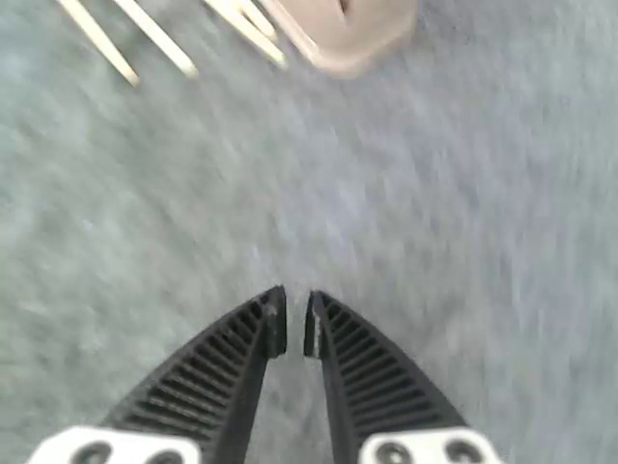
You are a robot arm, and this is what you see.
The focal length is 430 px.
camera-to-pixel 99,29 distance: 0.165 metres
nearer to lens (pixel 173,250 / pixel 472,136): Pixel 173,250
pixel 375,399 depth estimate: 0.089 metres
